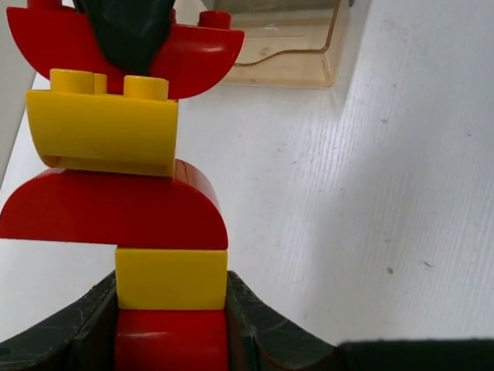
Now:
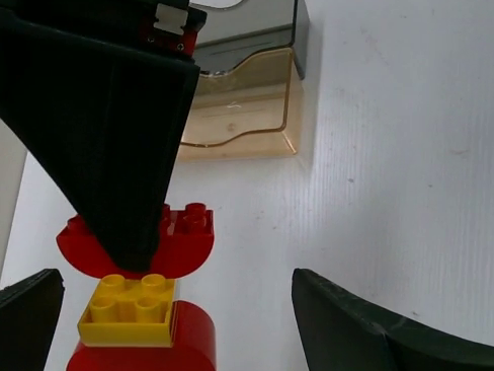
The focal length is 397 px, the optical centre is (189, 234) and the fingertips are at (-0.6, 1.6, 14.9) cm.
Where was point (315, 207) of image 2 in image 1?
[341, 144]
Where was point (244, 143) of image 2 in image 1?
[276, 69]
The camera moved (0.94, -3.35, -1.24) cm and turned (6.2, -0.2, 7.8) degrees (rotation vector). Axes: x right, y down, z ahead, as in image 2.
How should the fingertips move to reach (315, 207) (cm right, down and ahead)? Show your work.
In image 1: (341, 144)
Lens distortion: small
Corrected for the turn = (341, 144) rotated by (-6.2, 0.2, -7.8) degrees = (329, 169)
Shift in y = 169 - 207 = -38 px
Pixels from centre = 169 - 234 = -65 px
Depth = (focal length × move down - pixels from centre × move ahead) / shift = (397 × (-3.35) - (-65) × (-1.24)) / (-38) = (-1329.95 - 80.6) / (-38) = -1410.55 / (-38) = 37.1 cm
Right of the camera = (x - centre x) × depth / focal length = (315 - 189) × 37.1 / 397 = 11.8 cm
Down from the camera = (y - centre y) × depth / focal length = (207 - 234) × 37.1 / 397 = -2.5 cm
From the fingertips = (right, down, depth) - fingertips = (11.8, -2.5, 37.1) - (-0.6, 1.6, 14.9) = (12.4, -4.1, 22.2) cm
Between the fingers? no
